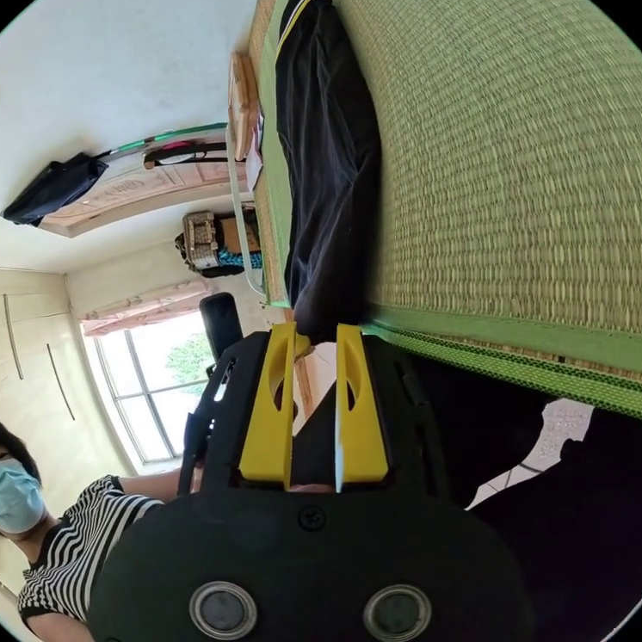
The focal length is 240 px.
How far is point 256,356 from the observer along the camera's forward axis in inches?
3.75

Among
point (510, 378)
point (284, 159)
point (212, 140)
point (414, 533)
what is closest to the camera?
point (414, 533)

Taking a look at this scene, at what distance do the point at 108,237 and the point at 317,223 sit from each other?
2706 mm

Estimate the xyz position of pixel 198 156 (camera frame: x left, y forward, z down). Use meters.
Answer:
(0.637, 1.011, -0.878)

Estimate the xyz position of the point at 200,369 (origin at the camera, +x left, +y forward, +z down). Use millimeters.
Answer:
(1619, 2950, 639)

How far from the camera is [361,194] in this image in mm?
171

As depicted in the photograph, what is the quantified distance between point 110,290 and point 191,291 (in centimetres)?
117.6

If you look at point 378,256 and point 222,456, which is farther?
point 378,256

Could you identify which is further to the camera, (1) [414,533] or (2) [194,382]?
(2) [194,382]

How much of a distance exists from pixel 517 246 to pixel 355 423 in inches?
4.06

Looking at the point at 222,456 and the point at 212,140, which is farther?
the point at 212,140

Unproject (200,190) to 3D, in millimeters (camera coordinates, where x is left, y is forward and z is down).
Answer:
(992, 1713, -1099)

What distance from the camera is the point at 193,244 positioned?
196.0 centimetres

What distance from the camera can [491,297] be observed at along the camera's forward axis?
0.332 feet

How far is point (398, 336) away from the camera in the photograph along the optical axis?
0.17m

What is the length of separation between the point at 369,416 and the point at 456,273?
0.09 metres

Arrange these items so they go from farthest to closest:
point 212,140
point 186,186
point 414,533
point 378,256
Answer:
point 186,186 → point 212,140 → point 378,256 → point 414,533

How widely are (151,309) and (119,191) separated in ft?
5.42

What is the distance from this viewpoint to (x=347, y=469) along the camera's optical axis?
0.06 meters

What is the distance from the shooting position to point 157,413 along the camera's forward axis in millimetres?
2940

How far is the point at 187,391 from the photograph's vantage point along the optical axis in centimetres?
298.0

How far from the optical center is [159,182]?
1.35 m

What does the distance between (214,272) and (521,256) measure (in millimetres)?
2722
